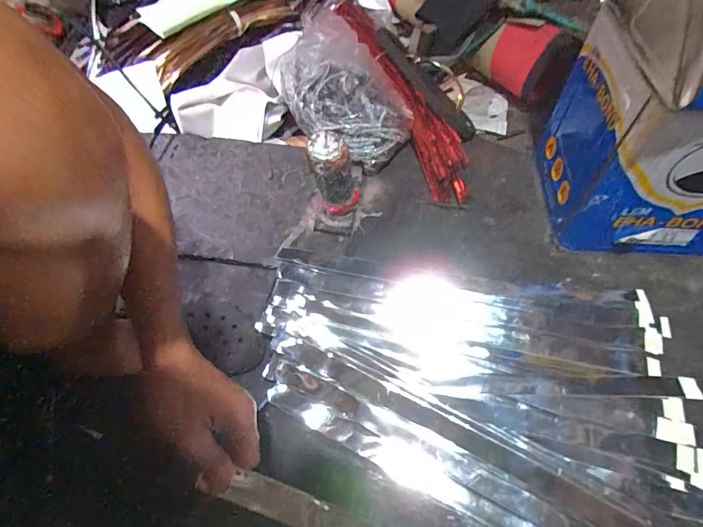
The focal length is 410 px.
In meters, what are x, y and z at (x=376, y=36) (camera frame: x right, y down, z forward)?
(0.047, -0.429, 0.764)

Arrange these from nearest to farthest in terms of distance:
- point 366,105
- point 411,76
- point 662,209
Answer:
point 662,209, point 366,105, point 411,76

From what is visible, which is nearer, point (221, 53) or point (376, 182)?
point (376, 182)

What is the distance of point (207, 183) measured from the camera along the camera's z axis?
2.264ft

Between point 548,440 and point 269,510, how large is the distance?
342mm

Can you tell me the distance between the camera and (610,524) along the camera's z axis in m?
0.44

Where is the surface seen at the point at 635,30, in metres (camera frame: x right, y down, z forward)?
(0.331, -0.272, 0.465)

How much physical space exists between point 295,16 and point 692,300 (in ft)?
2.87

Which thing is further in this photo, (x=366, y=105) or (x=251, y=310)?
(x=366, y=105)

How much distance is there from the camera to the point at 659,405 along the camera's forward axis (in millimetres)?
494

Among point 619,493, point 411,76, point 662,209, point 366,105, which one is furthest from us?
point 411,76

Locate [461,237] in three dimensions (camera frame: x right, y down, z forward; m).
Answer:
(0.175, -0.041, 0.639)

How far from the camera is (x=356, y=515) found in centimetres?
46.2

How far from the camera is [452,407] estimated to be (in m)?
0.51

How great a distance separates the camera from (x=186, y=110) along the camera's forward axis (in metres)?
0.69

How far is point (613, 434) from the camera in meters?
0.48

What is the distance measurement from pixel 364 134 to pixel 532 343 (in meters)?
0.41

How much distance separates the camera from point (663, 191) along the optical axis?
1.646 ft

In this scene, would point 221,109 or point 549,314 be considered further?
point 221,109

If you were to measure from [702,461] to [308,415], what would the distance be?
46.2 centimetres

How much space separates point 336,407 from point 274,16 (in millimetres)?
781

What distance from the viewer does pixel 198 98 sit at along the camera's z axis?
70.5 centimetres

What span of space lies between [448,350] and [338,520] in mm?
243
